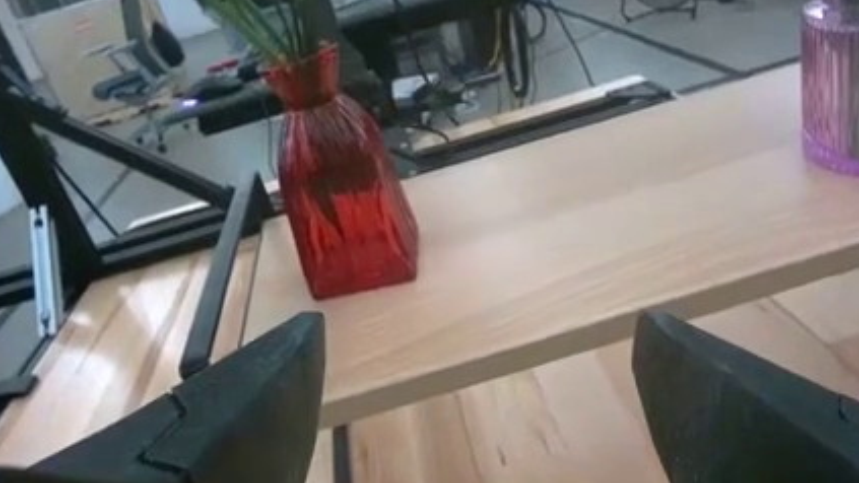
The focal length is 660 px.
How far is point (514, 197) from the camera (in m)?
0.36
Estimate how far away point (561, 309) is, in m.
0.26
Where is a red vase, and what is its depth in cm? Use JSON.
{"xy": [350, 218], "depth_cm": 29.9}
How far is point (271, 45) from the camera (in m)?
0.28
